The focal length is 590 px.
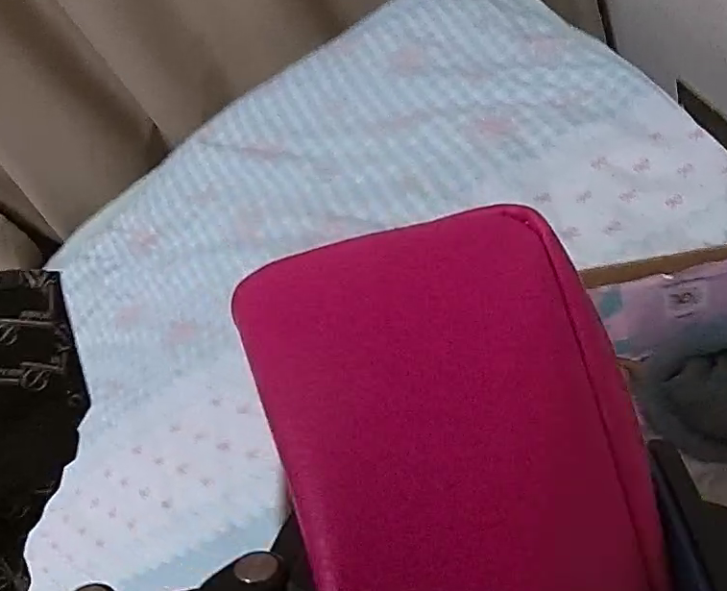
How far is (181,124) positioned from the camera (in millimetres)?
847

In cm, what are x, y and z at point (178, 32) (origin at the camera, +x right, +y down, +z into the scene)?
(-27.8, -36.0, 75.0)

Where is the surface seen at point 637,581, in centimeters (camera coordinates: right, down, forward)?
(3.8, 4.2, 7.2)

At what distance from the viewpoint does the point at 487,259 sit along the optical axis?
0.315 feet

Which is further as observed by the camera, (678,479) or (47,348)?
(47,348)

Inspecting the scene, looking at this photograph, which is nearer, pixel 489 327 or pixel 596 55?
pixel 489 327

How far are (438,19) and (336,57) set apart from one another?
0.416 feet

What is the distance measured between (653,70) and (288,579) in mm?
843

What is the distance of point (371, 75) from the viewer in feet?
2.088

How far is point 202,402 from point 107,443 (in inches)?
6.15

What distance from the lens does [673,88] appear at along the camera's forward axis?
696 millimetres

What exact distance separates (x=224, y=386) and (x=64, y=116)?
0.511 m

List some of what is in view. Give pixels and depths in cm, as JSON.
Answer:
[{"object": "grey rolled cloth", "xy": [712, 399], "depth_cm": 27.1}, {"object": "magenta pouch", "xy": [452, 476], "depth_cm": 8.2}]

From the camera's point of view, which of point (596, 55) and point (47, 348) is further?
point (596, 55)

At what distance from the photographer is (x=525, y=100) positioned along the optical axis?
0.536 meters

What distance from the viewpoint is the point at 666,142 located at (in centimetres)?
43.8

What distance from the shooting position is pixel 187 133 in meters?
0.861

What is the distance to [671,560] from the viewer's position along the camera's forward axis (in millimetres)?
75
